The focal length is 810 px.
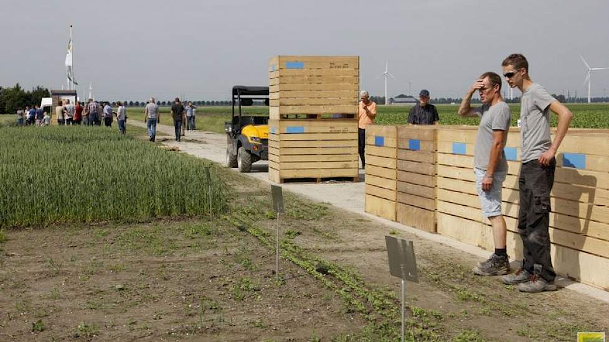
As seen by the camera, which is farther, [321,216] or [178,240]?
[321,216]

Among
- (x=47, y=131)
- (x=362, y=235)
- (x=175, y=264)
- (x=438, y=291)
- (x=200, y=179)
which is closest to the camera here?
(x=438, y=291)

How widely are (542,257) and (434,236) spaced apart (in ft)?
9.69

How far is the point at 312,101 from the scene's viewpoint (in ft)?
55.5

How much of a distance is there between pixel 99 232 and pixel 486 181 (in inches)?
209

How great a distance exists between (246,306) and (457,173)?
401 centimetres

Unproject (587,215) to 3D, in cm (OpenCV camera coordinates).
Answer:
(257, 40, 734)

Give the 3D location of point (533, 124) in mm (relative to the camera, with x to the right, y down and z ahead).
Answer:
(2043, -420, 7207)

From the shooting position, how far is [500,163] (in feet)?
25.4

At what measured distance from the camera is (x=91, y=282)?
25.1 feet

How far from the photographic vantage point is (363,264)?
833cm

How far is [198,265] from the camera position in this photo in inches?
328

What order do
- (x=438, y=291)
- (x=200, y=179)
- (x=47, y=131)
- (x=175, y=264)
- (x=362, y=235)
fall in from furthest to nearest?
1. (x=47, y=131)
2. (x=200, y=179)
3. (x=362, y=235)
4. (x=175, y=264)
5. (x=438, y=291)

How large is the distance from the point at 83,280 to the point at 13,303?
3.12ft

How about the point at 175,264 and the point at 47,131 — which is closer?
the point at 175,264

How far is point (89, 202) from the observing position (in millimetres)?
11406

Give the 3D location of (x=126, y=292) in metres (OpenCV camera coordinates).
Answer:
(-1.58, 1.09, 7.20)

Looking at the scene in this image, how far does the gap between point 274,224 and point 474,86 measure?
4244mm

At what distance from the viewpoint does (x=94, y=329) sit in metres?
5.99

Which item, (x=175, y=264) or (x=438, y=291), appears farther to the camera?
(x=175, y=264)

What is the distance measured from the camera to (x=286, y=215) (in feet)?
39.3

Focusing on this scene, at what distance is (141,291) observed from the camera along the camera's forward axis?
723 cm

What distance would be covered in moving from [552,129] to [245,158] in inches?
476
